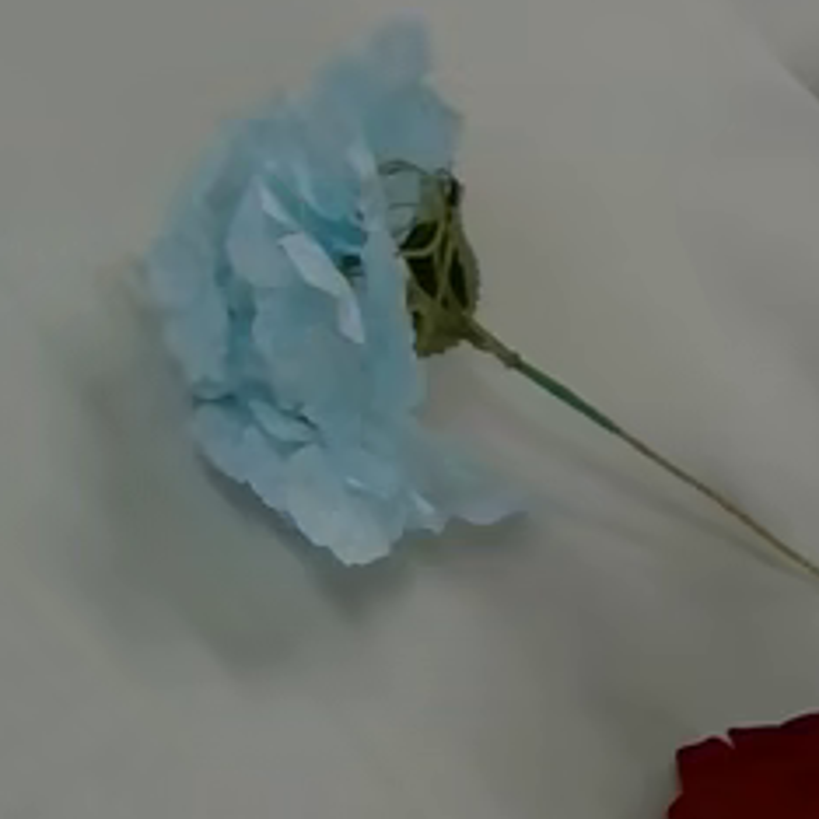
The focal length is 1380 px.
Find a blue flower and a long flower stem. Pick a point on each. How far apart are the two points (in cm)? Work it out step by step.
Blue flower: pixel (281, 292), depth ≈ 36.3 cm
Long flower stem: pixel (481, 337), depth ≈ 46.4 cm
Gap across the image ≈ 6.2 cm
Depth gap = 46.4 − 36.3 = 10.1 cm
Straight-line distance = √(gap across the image² + depth gap²) = √(6.2² + 10.1²) = 11.9 cm
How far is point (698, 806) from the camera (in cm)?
37.7
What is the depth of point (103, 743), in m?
0.349
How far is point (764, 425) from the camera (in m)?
0.529
